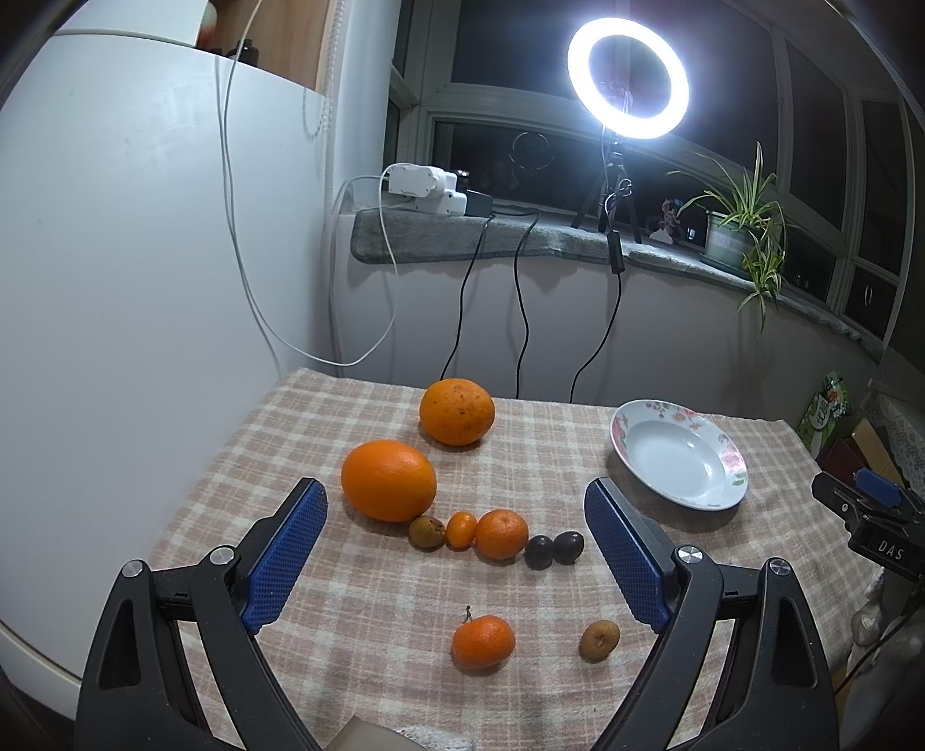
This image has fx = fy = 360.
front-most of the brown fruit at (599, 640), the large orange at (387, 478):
The brown fruit
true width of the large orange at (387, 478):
7.1cm
